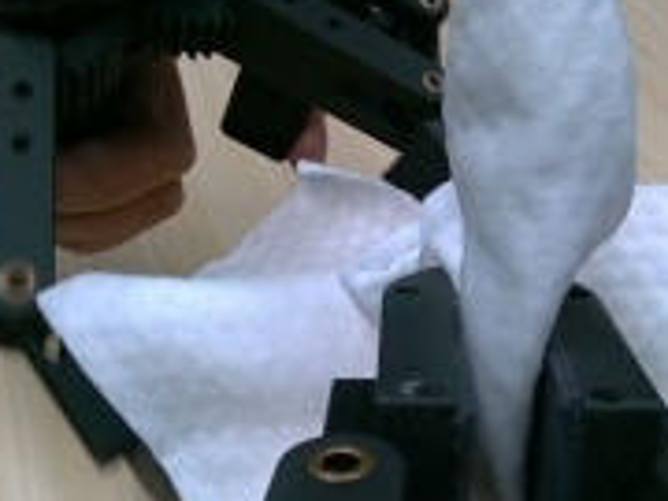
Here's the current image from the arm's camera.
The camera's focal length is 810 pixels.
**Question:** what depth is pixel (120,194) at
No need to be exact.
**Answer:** Depth: 20 cm.

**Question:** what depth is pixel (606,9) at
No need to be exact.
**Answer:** Depth: 7 cm.

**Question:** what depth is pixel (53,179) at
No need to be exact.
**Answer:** Depth: 15 cm.

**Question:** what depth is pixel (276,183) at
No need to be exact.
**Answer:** Depth: 33 cm.

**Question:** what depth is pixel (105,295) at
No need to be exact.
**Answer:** Depth: 11 cm.

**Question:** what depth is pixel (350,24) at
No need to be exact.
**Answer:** Depth: 17 cm.

